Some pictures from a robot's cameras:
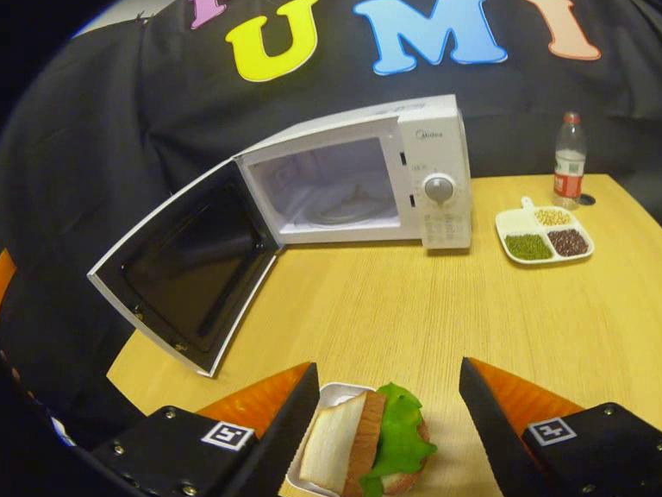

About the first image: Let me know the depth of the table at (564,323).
The depth at the table at (564,323) is 23.9cm.

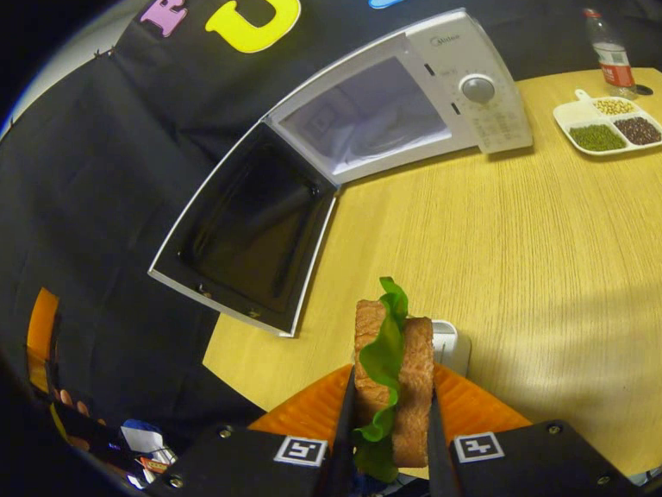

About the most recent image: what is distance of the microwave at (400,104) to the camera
The microwave at (400,104) has a depth from the camera of 41.9cm.

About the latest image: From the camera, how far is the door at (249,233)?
The depth at the door at (249,233) is 38.3cm.

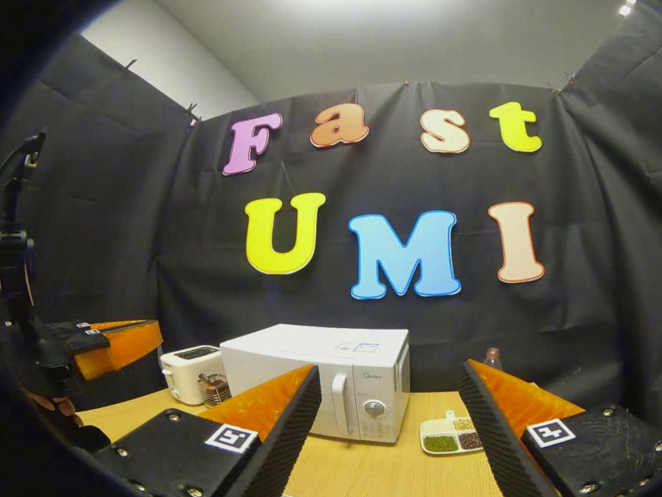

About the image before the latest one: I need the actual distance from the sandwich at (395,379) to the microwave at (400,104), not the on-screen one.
The distance separating the sandwich at (395,379) and the microwave at (400,104) is roughly 48.3cm.

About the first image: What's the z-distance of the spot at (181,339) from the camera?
The depth of the spot at (181,339) is 31.9cm.

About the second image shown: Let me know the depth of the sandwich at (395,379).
The z-distance from the camera to the sandwich at (395,379) is 10.8cm.

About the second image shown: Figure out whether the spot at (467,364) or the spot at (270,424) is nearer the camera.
Of the spot at (270,424) and the spot at (467,364), the lower depth value goes to the spot at (270,424).

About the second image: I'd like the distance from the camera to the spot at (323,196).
The z-distance from the camera to the spot at (323,196) is 50.6cm.

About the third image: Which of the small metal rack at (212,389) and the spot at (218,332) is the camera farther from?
Checking the small metal rack at (212,389) against the spot at (218,332), the farther from the camera turns out to be the spot at (218,332).

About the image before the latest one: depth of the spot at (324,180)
Measured from the camera, the spot at (324,180) is 51.2cm away.

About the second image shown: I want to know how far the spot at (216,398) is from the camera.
Along the camera's viewing axis, the spot at (216,398) is 96.2cm out.

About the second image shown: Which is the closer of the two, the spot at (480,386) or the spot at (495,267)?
Of the two, the spot at (480,386) and the spot at (495,267), the one nearest the camera is the spot at (480,386).

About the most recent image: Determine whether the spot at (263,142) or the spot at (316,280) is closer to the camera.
The nearer to the camera, of the spot at (263,142) and the spot at (316,280), is the spot at (316,280).

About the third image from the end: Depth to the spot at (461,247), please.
The spot at (461,247) is at a depth of 41.0cm.

